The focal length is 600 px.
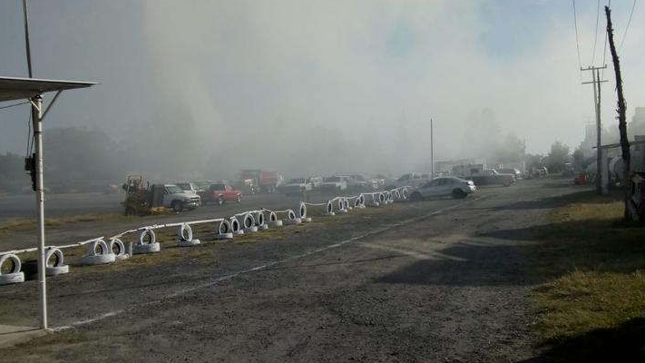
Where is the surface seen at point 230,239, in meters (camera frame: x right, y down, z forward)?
(-2.89, 1.82, 18.91)

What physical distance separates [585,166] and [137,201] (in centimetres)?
5342

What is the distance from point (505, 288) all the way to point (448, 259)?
3.39m

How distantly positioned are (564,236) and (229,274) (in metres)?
9.55

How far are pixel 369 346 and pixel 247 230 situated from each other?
574 inches

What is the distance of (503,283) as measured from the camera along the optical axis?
1030 cm

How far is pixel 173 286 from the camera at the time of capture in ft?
35.3

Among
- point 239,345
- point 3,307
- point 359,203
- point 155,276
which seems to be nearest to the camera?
point 239,345

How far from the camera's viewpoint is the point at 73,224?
96.7 ft

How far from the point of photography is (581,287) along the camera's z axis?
9.19m

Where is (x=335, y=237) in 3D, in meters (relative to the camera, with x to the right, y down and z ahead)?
(0.40, 1.75, 18.95)

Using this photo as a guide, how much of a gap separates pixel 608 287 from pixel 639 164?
3570 cm

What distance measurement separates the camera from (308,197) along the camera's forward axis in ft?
161

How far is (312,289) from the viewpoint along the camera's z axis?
1007cm

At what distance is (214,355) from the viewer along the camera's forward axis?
6.42 meters

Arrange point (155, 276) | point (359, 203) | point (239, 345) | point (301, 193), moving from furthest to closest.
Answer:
1. point (301, 193)
2. point (359, 203)
3. point (155, 276)
4. point (239, 345)

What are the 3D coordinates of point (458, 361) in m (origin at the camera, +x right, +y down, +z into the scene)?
(1.36, 1.81, 6.09)

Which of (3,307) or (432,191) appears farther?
(432,191)

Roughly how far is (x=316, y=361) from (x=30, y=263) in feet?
28.3

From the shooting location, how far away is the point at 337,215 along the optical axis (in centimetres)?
2890

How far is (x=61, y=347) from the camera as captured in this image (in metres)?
6.90

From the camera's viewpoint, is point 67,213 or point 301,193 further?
point 301,193

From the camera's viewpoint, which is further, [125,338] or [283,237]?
[283,237]
